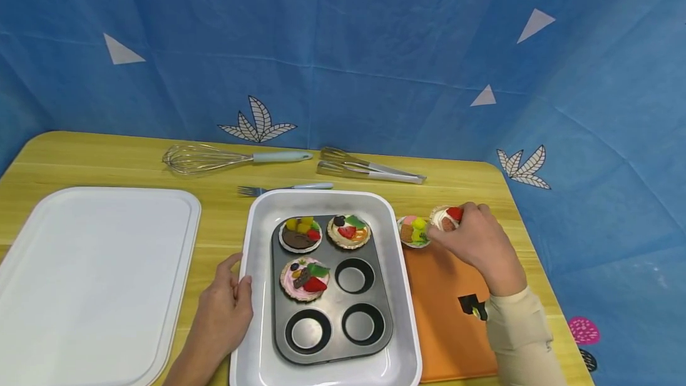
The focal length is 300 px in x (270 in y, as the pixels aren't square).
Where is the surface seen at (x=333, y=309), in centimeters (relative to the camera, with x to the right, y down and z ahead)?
(-1.5, 20.2, 47.0)

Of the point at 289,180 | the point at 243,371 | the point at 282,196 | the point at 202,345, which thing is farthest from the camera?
the point at 289,180

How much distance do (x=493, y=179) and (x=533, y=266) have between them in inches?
9.23

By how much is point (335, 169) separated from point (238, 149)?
0.686 feet

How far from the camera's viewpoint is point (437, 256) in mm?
579

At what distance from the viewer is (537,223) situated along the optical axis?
2.346 feet

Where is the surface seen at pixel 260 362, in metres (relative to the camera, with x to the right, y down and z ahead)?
(-0.118, 0.269, 0.434)

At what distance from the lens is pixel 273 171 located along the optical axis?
2.112 feet

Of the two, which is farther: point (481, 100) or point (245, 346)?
point (481, 100)

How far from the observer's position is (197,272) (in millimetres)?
495

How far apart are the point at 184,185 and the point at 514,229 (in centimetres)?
68.7

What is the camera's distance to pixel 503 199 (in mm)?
683

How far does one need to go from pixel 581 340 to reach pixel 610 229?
0.26 metres

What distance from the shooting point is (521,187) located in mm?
726

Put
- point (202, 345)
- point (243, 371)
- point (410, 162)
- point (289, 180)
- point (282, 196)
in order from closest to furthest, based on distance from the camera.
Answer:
1. point (202, 345)
2. point (243, 371)
3. point (282, 196)
4. point (289, 180)
5. point (410, 162)

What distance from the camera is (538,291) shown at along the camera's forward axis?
56.5cm

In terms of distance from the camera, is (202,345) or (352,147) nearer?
(202,345)

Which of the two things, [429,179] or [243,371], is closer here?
[243,371]

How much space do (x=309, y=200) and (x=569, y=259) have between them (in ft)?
1.87

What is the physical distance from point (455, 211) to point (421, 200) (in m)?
0.19

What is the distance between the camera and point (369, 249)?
0.54 metres

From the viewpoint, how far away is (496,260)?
36.4 cm

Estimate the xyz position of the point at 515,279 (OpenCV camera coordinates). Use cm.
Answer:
(20.9, 11.7, 35.9)
